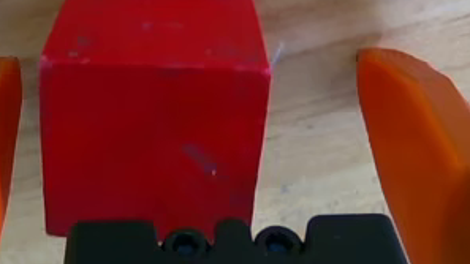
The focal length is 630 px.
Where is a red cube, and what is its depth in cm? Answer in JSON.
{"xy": [155, 68], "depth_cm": 10.4}
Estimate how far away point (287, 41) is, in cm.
14.6
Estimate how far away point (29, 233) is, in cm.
17.5
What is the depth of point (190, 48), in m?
0.110
